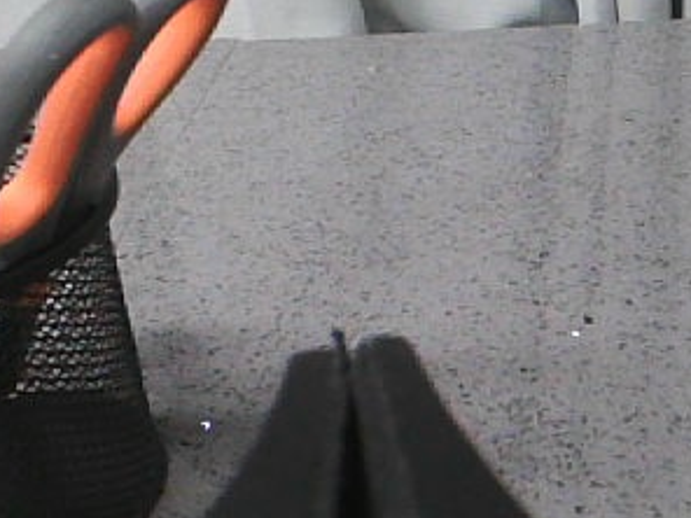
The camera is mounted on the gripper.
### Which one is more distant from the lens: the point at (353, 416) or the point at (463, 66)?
the point at (463, 66)

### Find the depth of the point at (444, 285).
0.403 metres

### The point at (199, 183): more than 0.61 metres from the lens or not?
no

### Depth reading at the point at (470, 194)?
0.453 metres

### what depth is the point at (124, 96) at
0.259 metres

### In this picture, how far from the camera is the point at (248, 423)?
0.354 metres

